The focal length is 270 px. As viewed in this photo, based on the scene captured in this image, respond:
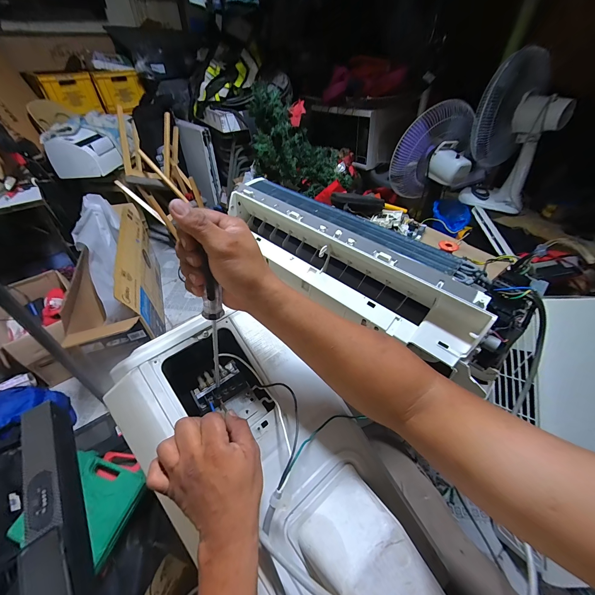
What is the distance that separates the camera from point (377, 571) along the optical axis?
30.4 cm

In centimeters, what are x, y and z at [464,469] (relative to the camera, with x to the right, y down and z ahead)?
(15.6, 16.1, 25.4)

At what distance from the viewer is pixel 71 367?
68.4 cm

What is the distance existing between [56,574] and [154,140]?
2.366 metres

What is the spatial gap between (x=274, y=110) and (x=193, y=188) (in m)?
0.839

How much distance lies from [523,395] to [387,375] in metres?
0.797

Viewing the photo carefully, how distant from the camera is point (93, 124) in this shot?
1.736 meters

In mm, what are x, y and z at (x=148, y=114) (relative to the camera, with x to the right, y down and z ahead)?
(-1077, -1322, 1961)

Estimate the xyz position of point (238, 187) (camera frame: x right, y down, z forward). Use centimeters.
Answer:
(-17.1, -31.7, 78.2)

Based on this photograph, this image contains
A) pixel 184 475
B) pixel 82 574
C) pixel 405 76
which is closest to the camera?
pixel 184 475

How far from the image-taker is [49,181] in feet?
4.911

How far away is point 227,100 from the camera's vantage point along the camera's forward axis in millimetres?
1757

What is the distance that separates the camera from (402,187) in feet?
4.401

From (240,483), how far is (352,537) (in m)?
0.156

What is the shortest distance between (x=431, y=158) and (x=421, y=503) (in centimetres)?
129.1

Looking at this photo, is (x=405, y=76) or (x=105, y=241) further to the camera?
(x=105, y=241)

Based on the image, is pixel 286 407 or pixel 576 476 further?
pixel 286 407

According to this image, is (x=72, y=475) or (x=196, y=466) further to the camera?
(x=72, y=475)

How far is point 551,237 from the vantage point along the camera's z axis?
3.840 ft

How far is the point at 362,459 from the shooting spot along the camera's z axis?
409mm

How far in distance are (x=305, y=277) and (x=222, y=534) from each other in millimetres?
496

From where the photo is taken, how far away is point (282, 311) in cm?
31.1

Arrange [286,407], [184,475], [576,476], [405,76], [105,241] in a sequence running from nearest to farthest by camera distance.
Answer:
[576,476], [184,475], [286,407], [405,76], [105,241]
